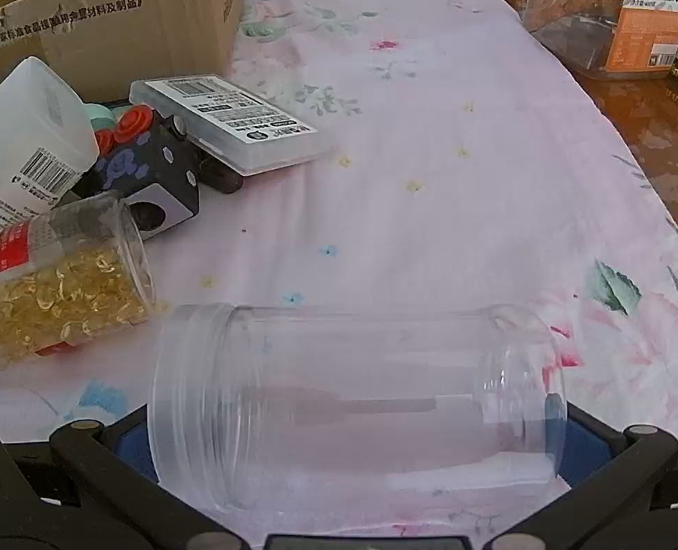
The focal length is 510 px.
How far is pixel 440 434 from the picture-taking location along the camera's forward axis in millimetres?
111

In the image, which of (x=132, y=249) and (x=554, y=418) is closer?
(x=554, y=418)

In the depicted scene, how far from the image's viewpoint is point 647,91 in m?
0.283

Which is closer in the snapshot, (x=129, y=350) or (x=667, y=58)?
(x=129, y=350)

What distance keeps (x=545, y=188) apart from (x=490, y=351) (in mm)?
128

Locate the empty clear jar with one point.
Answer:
(354, 404)

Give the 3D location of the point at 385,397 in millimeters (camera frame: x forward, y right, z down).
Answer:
(112, 10, 27)

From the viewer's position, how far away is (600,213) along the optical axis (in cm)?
20.5

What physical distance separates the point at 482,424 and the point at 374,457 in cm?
2.5

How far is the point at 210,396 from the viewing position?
0.350 ft

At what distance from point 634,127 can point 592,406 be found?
0.187 m

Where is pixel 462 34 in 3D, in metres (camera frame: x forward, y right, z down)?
(0.316, 0.082, -0.164)

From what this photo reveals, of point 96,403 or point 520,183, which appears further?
point 520,183

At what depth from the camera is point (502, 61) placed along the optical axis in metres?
0.291

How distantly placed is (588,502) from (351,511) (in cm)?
8.0

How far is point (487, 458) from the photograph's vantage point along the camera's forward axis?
0.364 feet

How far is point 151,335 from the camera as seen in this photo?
0.169m

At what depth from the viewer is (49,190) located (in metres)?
0.167
